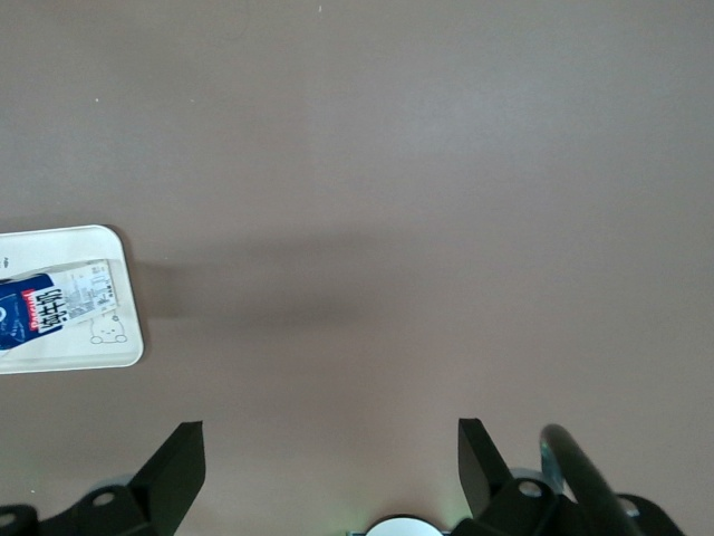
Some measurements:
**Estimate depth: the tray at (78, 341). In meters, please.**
about 0.666 m

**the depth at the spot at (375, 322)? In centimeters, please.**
about 62.8 cm

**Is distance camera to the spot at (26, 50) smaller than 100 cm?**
yes

